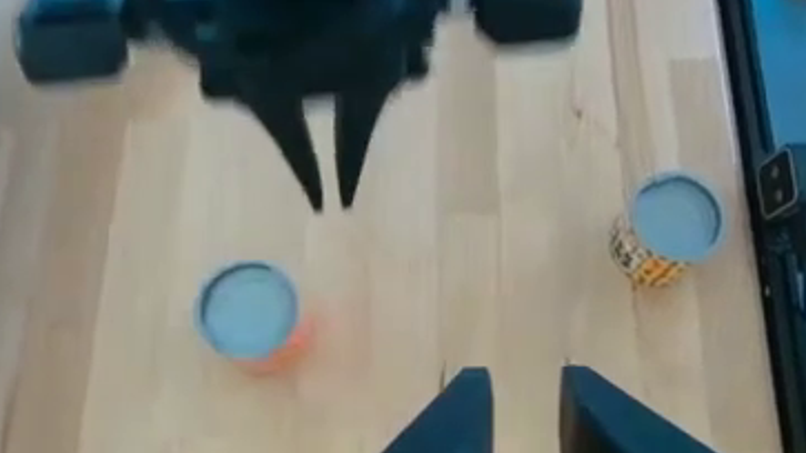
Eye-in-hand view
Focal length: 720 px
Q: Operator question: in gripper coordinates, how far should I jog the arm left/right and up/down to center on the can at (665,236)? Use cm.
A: 13.2 cm right and 8.5 cm down
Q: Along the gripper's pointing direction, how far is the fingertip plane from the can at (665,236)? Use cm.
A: Approx. 36.8 cm
